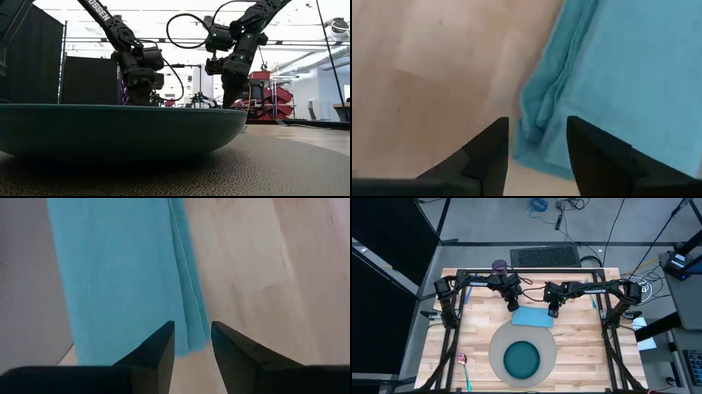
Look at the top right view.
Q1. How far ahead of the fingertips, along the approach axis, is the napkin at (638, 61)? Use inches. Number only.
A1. 1.7

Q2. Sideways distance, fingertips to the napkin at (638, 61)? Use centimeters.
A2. 6.0 to the right

